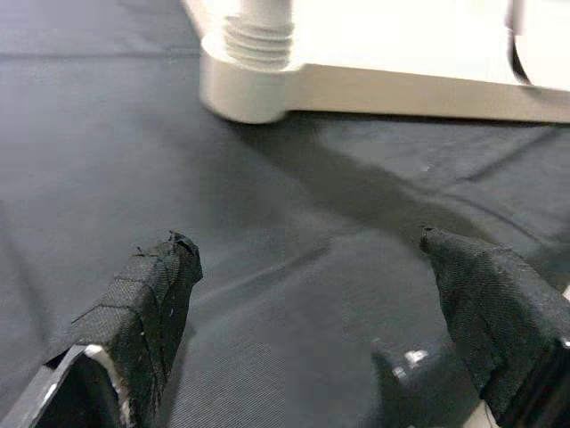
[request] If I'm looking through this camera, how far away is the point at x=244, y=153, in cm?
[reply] 20.8 centimeters
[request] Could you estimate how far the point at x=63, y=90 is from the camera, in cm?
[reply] 20.9 centimeters
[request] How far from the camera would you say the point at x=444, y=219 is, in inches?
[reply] 8.7 inches
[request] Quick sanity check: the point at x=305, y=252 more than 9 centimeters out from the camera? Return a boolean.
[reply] true
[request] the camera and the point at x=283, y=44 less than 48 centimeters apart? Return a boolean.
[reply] true
